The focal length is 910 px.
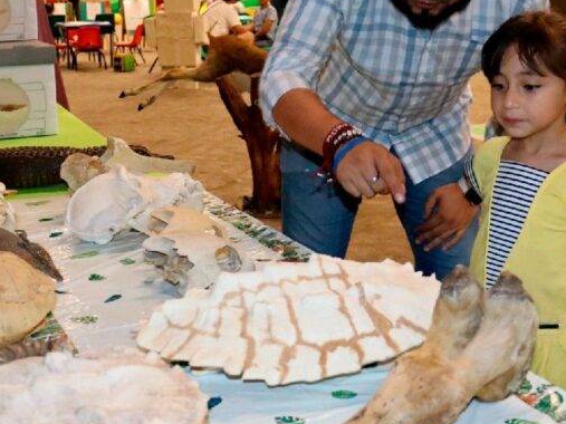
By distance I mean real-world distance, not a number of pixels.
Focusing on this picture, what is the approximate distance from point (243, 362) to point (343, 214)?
1.13 m

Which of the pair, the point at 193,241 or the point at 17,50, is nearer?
the point at 193,241

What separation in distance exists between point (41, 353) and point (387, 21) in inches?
42.7

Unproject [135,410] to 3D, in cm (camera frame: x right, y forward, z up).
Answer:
(-15, 95, -20)

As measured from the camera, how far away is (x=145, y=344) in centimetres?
123

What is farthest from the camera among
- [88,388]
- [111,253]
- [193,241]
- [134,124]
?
[134,124]

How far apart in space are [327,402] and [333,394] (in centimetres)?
2

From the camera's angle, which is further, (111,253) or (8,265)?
(111,253)

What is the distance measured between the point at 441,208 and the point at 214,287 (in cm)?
79

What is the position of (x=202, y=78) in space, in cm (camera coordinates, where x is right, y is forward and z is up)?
(-45, 510, 75)

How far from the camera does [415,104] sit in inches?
82.9

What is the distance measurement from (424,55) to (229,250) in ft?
2.34

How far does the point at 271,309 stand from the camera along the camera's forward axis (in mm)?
1229

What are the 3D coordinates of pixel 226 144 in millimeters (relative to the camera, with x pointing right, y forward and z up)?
(-439, 7026, 522)

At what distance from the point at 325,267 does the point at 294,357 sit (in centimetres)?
19

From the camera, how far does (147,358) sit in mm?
1055

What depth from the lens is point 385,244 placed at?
4407mm

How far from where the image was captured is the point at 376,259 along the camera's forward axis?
4.12 metres

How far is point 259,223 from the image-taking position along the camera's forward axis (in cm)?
203

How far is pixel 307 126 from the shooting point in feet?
5.49

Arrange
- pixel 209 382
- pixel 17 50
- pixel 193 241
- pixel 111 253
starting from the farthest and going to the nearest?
pixel 17 50, pixel 111 253, pixel 193 241, pixel 209 382

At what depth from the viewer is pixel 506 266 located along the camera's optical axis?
172cm

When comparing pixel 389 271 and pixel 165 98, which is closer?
pixel 389 271
